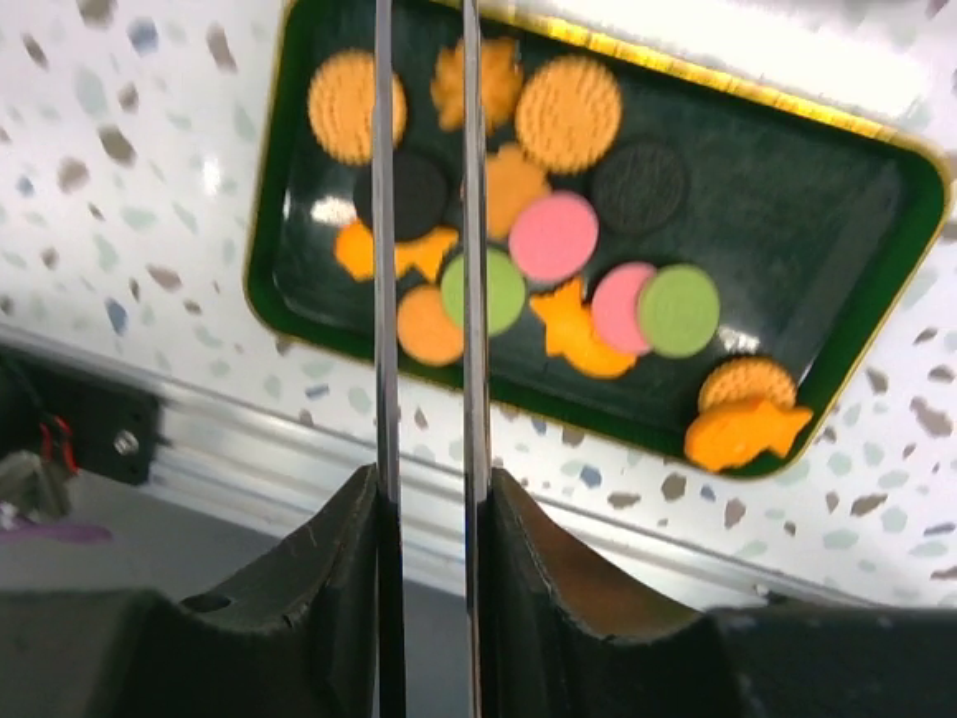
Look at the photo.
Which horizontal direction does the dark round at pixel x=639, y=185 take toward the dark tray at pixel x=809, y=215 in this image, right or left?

Right

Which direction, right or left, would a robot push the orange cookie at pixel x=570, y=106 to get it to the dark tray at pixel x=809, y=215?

Right

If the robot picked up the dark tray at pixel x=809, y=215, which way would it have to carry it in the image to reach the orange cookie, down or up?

Up

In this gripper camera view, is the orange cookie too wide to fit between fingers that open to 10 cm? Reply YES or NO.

NO

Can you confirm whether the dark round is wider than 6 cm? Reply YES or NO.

NO

